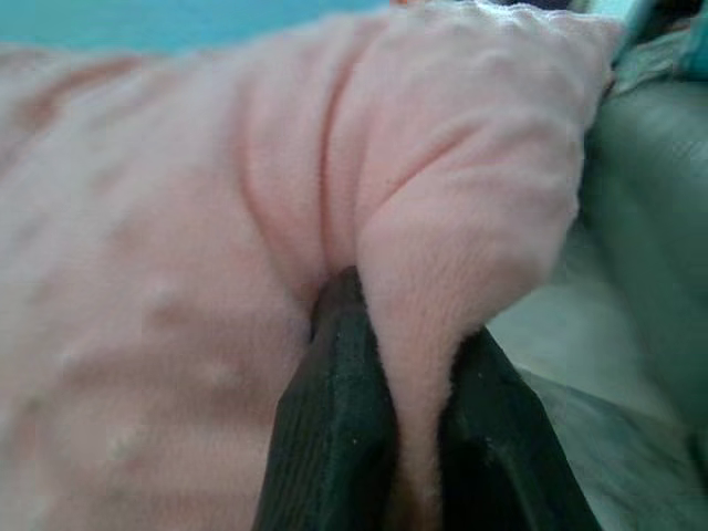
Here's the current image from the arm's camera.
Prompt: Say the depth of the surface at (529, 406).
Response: About 0.060 meters

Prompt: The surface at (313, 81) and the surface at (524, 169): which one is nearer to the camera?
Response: The surface at (524, 169)

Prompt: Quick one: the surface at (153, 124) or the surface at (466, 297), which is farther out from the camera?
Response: The surface at (153, 124)

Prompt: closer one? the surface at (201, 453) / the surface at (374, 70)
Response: The surface at (201, 453)

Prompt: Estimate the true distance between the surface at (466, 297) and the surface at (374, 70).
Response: About 0.070 meters

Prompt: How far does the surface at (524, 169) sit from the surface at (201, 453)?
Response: About 0.077 meters

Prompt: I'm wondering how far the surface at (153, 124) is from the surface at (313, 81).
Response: About 0.042 meters

